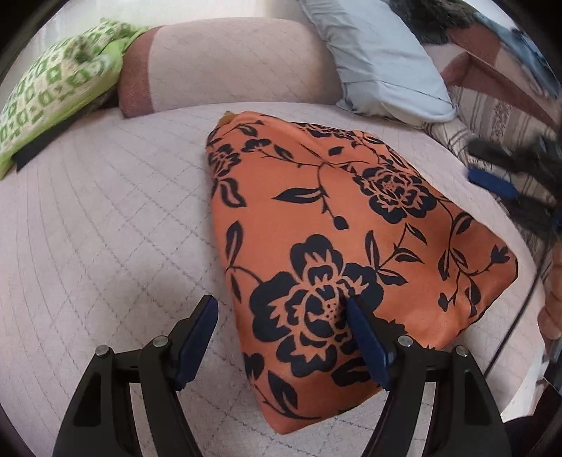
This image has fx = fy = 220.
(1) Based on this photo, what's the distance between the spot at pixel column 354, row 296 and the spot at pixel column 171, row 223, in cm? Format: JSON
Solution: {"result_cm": 15.1}
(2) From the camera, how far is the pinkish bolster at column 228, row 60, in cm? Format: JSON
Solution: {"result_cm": 30.0}
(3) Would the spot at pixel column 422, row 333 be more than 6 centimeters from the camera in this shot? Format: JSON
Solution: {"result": true}
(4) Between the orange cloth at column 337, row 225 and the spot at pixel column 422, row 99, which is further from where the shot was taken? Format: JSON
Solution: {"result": "spot at pixel column 422, row 99"}
